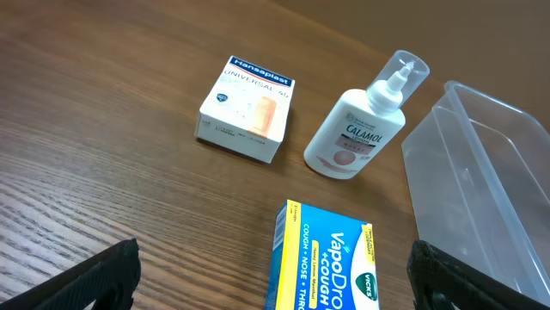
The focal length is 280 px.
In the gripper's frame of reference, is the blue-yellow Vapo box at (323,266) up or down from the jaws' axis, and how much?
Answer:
Move the gripper 3.5 inches down.
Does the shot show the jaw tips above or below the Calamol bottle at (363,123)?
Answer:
In the shot, the jaw tips are below the Calamol bottle at (363,123).
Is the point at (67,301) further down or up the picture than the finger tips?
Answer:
In the picture, the point at (67,301) appears further down.
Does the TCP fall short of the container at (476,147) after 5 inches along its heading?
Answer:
Yes.
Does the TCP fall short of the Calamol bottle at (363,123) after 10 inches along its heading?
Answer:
No.
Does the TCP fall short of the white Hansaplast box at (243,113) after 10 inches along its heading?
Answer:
No.
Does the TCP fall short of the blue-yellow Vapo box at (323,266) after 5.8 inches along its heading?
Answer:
No.
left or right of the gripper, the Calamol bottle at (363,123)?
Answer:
Right, as far as I can tell.
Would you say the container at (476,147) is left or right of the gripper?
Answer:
Right for the container at (476,147).
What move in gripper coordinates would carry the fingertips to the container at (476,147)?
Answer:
Move 7.1 inches right, 1.2 inches down and 6.1 inches forward.
